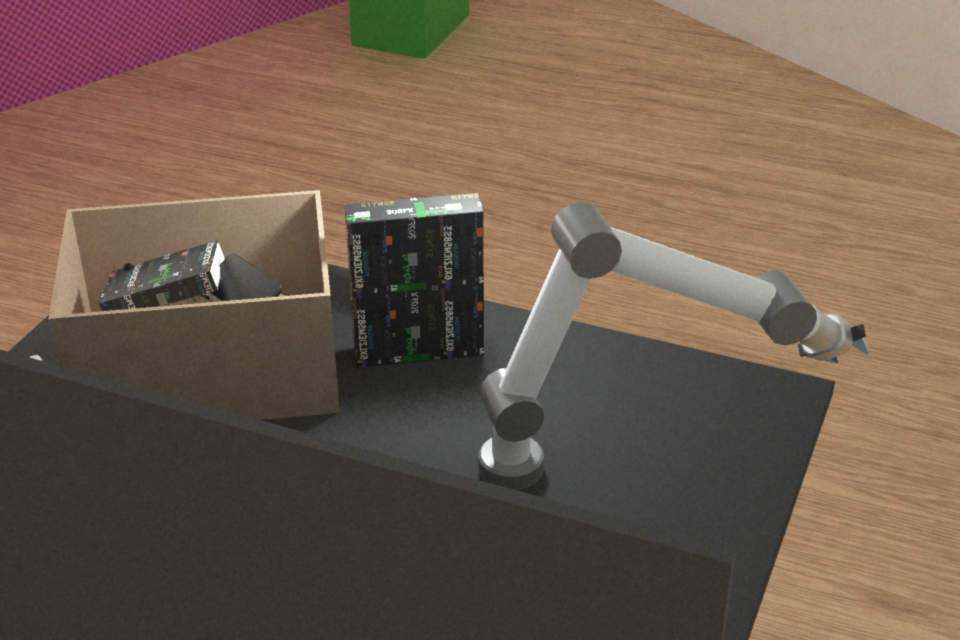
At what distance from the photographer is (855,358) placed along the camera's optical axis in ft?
12.62

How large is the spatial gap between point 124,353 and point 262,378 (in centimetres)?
20.5

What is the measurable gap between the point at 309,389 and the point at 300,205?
32.8 centimetres

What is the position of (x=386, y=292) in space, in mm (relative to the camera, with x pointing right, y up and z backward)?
(-145, 43, -2272)

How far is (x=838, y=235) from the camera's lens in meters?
4.33

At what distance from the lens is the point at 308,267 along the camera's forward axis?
2444mm

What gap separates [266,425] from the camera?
1643 mm

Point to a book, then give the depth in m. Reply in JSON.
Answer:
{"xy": [164, 279], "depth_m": 2.221}

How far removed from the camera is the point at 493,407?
2.04m

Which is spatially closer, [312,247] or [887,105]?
[312,247]

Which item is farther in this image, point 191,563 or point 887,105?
point 887,105

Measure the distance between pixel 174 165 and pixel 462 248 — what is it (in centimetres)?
264.7

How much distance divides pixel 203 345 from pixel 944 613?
1.80 m

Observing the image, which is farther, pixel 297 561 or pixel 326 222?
pixel 326 222

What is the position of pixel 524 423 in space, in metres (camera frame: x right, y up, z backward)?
(0.062, -0.145, -2.048)

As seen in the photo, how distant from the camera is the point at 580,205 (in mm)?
1950

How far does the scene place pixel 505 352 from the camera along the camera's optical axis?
2380 mm

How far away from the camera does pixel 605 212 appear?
444.4cm
